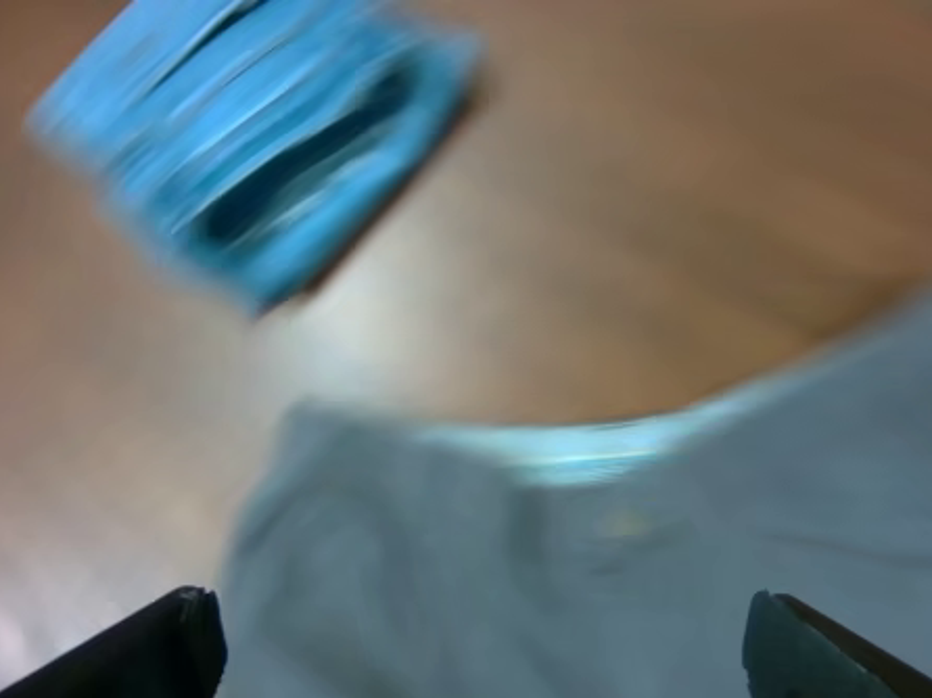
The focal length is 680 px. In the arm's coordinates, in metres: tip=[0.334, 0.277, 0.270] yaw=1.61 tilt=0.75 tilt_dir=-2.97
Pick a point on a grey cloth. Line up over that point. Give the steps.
Grey cloth: at (481, 607)
Going straight down, the gripper lands at: (545, 602)
Offset right in the picture ≈ -0.035 m
Offset up in the picture ≈ -0.003 m
Picture right, in the arm's axes = (cos(yaw), sin(yaw)) = (cos(1.61), sin(1.61)) = (-0.039, 0.999)
Picture up, in the arm's axes = (-sin(yaw), cos(yaw)) = (-0.999, -0.039)
Move = offset right × picture right + offset up × picture up = -0.035 × (-0.039, 0.999) + (-0.003) × (-0.999, -0.039) = (0.004, -0.035) m
Goal = tip + move = (0.334, 0.277) + (0.004, -0.035) = (0.338, 0.242) m
Length of the move = √(0.004² + (-0.035)²) = 0.035 m
Lined up already (within 0.02 m)? 0.035 ≥ 0.02, so no
